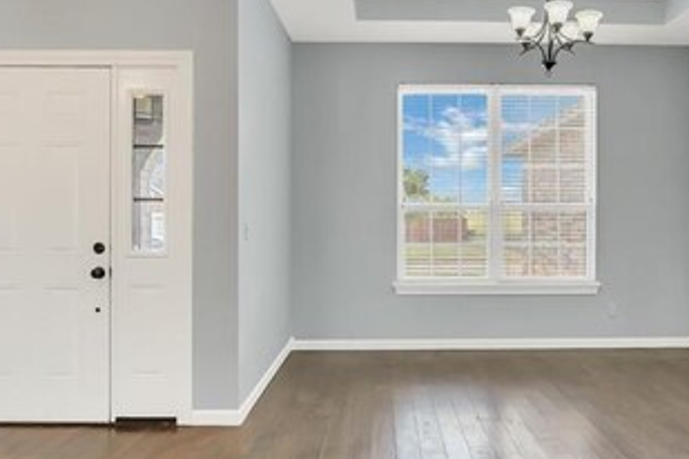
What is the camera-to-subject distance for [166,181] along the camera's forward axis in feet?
13.4

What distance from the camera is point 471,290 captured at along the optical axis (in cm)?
610

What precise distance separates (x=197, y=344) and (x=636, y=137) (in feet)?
14.5

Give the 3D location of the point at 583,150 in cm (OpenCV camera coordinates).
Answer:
(228, -76, 611)

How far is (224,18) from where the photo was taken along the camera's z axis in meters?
4.01

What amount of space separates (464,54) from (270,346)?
3186 millimetres

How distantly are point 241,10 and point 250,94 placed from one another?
545 mm

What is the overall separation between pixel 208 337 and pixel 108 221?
92 centimetres

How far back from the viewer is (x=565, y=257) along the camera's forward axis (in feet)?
20.1

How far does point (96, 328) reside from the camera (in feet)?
13.5

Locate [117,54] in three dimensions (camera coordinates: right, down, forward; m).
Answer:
(-1.34, -1.05, 4.06)

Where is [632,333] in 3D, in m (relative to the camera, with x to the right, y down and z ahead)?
(2.73, 0.98, 6.06)

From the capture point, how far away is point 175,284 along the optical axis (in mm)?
4058

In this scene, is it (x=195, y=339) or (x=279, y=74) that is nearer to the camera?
(x=195, y=339)

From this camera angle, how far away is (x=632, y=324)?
606 cm

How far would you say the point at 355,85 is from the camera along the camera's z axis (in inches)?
242

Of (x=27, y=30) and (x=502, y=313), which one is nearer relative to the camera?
(x=27, y=30)

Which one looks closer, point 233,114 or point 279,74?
point 233,114

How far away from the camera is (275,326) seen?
539 cm

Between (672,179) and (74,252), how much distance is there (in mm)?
5143

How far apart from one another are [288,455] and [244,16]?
2611mm
